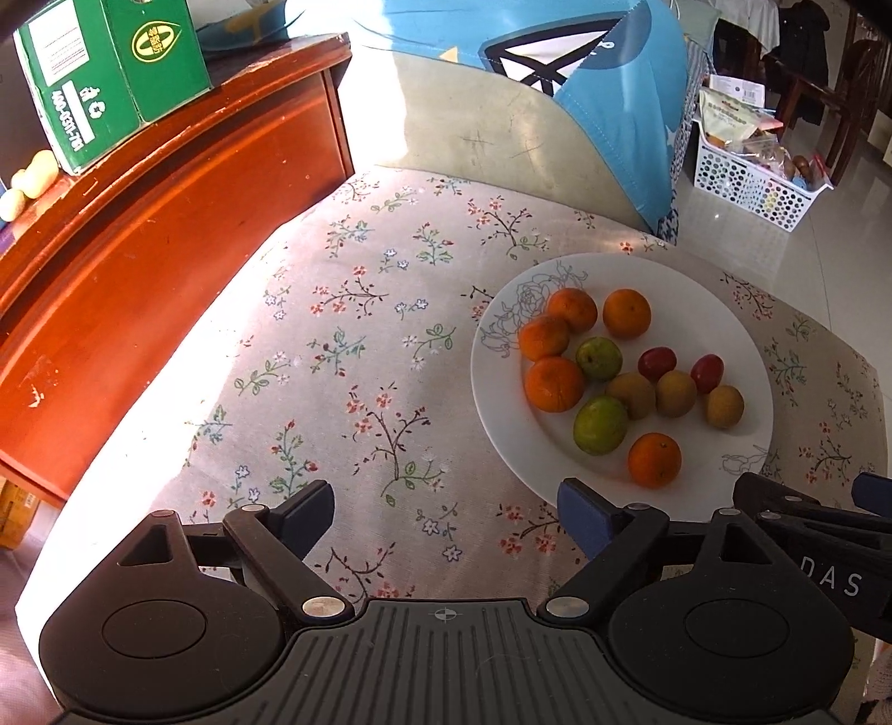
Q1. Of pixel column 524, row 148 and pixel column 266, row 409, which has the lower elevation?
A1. pixel column 266, row 409

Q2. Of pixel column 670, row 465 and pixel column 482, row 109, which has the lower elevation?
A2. pixel column 670, row 465

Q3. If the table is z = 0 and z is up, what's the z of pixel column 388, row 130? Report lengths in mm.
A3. 46

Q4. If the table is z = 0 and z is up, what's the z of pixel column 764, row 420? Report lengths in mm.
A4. 15

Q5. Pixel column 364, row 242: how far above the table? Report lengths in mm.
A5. 0

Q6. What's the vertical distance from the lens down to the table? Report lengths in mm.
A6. 223

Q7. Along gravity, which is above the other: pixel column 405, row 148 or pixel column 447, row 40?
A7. pixel column 447, row 40

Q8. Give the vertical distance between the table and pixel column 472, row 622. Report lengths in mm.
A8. 154

